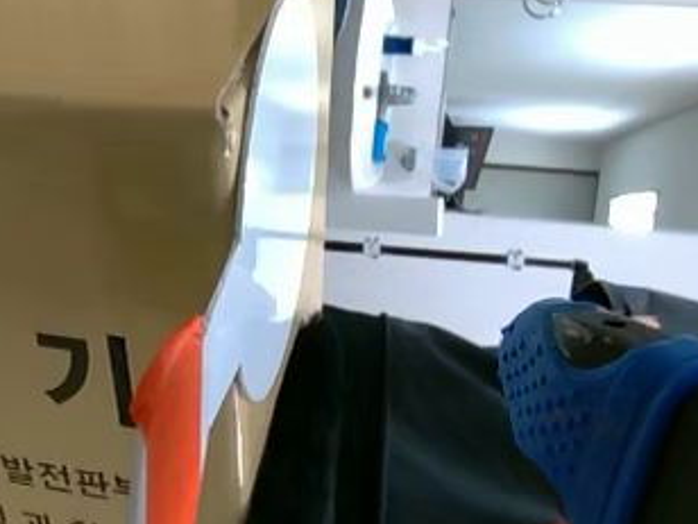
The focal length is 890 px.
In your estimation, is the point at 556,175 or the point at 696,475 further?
the point at 556,175

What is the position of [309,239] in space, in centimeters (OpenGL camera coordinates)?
(-0.9, 0.5, -19.1)

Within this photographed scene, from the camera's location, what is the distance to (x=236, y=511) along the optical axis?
0.15 metres

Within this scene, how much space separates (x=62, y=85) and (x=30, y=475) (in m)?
0.08

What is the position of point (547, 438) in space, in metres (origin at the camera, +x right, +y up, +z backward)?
(0.023, -0.020, -0.105)

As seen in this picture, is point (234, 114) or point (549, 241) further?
point (549, 241)

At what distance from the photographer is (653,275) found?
2622 millimetres

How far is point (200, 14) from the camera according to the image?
0.429 feet

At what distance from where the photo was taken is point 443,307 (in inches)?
103.16

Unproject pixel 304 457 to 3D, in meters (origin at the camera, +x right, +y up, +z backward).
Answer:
(-0.009, -0.039, -0.178)

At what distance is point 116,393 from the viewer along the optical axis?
5.35 inches

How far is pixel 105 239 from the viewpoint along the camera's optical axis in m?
0.12

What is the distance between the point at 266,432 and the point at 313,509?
0.073 feet

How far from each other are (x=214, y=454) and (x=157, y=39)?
65 millimetres

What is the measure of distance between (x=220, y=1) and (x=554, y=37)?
269.8 centimetres

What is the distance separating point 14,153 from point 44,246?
1.4 cm

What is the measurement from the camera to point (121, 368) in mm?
132

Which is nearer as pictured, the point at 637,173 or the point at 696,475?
the point at 696,475

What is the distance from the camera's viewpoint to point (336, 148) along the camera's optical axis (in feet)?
7.64

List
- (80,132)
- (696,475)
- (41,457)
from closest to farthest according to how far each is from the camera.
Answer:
(696,475), (80,132), (41,457)

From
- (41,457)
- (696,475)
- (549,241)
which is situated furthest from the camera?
(549,241)

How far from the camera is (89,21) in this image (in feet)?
0.42

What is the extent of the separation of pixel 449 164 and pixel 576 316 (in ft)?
8.41
